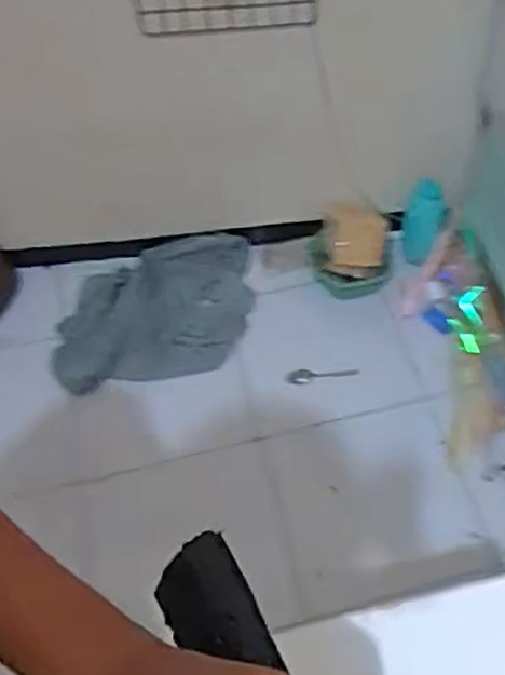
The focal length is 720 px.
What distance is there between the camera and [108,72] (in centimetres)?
146.3

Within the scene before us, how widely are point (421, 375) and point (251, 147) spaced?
662 mm

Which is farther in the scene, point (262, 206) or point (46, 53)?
point (262, 206)

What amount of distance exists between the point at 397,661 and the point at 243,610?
0.328 metres

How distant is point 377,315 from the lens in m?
1.716

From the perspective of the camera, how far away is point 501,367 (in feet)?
5.268

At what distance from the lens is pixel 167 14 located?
1.309 m

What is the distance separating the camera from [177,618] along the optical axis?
1.475 ft

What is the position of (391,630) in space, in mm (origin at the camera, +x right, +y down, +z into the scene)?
(135, 284, 700)

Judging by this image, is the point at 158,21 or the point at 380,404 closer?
the point at 158,21

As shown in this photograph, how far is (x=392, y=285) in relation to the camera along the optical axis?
173.3cm

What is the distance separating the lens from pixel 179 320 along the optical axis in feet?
5.613

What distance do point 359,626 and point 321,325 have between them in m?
1.063

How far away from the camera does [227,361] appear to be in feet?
5.518

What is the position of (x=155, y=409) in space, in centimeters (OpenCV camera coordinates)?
(-21.6, 16.2, 164.7)

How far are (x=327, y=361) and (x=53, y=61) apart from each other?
0.867 metres

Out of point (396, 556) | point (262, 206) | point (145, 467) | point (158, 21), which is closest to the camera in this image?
point (158, 21)

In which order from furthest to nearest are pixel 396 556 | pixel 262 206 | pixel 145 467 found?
pixel 262 206, pixel 145 467, pixel 396 556

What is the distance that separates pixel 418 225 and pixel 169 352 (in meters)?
0.680

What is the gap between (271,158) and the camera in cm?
170.0

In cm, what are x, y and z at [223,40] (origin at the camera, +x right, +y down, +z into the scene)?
(-5.4, -56.8, 136.0)

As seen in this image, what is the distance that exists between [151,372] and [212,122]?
1.902 feet

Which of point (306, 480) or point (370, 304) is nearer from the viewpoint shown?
point (306, 480)
